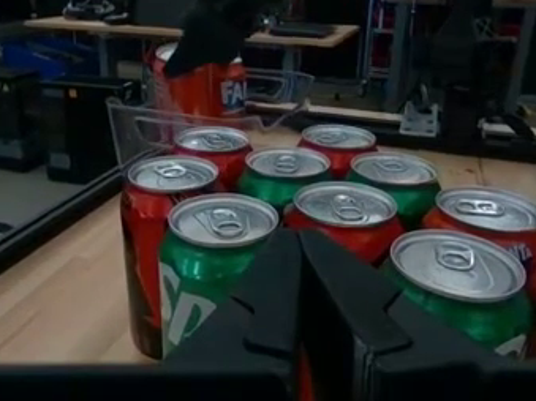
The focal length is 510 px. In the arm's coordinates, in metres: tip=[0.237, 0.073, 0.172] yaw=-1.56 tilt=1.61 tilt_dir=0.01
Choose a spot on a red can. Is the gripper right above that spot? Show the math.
Red can: pixel (342, 141)
Where the gripper would land: below the image
Gap right in the image: about 0.060 m
Gap up in the image: about 0.260 m
Image right, in the arm's axes = (cos(yaw), sin(yaw)) = (cos(-1.56), sin(-1.56)) = (0.011, -1.000)
Image up, in the arm's axes = (-sin(yaw), cos(yaw)) = (1.000, 0.011)
Move = gap right * image right + gap up * image up = 0.060 * (0.011, -1.000) + 0.260 * (1.000, 0.011) = (0.261, -0.057) m
New position = tip + move = (0.237, 0.073) + (0.261, -0.057) = (0.498, 0.016) m
Length of the move = sqrt(0.261^2 + (-0.057)^2) = 0.267 m
Lined up (within 0.02 m)? 0.267 >= 0.02, so no
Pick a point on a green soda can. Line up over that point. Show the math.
Green soda can: pixel (394, 172)
Where the gripper would land: below the image
Gap right in the image: about 0.082 m
Gap up in the image: about 0.201 m
Image right, in the arm's axes = (cos(yaw), sin(yaw)) = (cos(-1.56), sin(-1.56)) = (0.011, -1.000)
Image up, in the arm's axes = (-sin(yaw), cos(yaw)) = (1.000, 0.011)
Move = gap right * image right + gap up * image up = 0.082 * (0.011, -1.000) + 0.201 * (1.000, 0.011) = (0.202, -0.080) m
New position = tip + move = (0.237, 0.073) + (0.202, -0.080) = (0.439, -0.007) m
Length of the move = sqrt(0.202^2 + (-0.080)^2) = 0.217 m
Lined up to begin with (within 0.02 m)? 0.217 >= 0.02, so no
